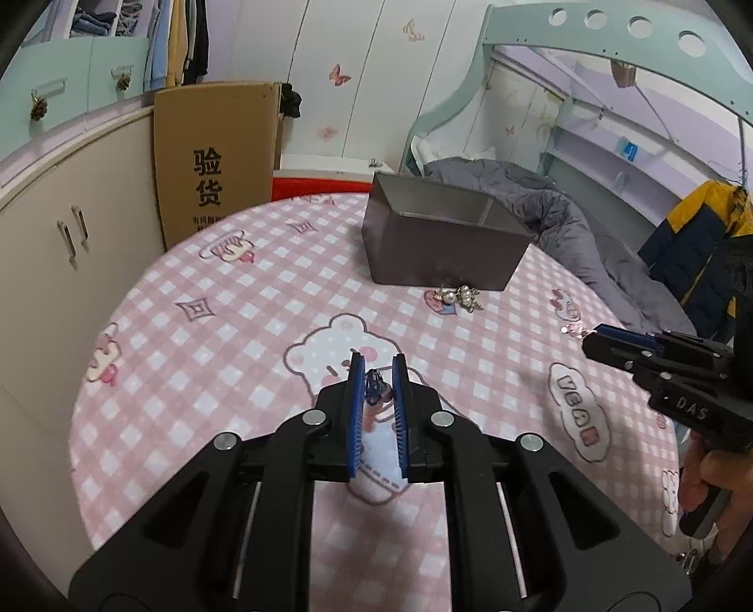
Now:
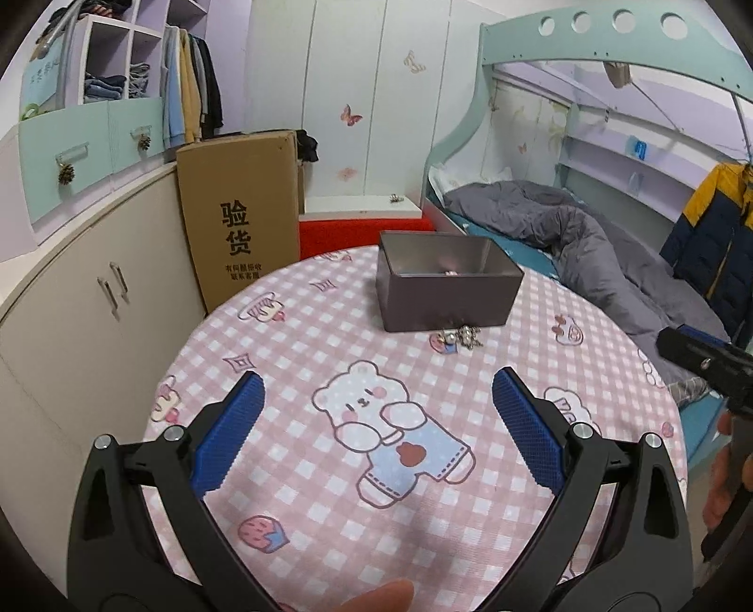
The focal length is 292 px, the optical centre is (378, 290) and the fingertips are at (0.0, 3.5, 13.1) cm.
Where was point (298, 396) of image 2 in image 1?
[265, 354]
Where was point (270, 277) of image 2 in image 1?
[240, 215]
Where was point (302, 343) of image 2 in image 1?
[274, 289]
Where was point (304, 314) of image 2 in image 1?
[277, 256]
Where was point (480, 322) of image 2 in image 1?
[478, 284]
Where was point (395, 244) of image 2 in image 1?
[392, 184]
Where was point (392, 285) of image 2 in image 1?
[389, 227]
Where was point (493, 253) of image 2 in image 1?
[495, 212]
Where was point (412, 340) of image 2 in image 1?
[405, 295]
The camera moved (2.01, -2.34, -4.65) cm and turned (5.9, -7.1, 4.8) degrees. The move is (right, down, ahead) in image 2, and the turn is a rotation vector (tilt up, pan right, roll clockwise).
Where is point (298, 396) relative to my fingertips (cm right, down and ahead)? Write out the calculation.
Same point in image 1: (265, 354)
Lens distortion: too large to triangulate
Depth ≈ 21.7 cm
Right of the camera ≈ -6.5 cm
Down from the camera ≈ 8.5 cm
Offset = (right, down, depth) - fingertips = (-6.5, 8.5, 21.7) - (0.0, 3.5, 13.1) = (-6.5, 5.0, 8.6) cm
Between the fingers? no
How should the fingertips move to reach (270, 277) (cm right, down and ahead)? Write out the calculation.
Same point in image 1: (240, 215)
Lens distortion: too large to triangulate
Depth ≈ 35.0 cm
Right of the camera ≈ -13.7 cm
Down from the camera ≈ -1.6 cm
Offset = (right, down, depth) - fingertips = (-13.7, -1.6, 35.0) - (0.0, 3.5, 13.1) = (-13.7, -5.1, 21.9) cm
Between the fingers? no
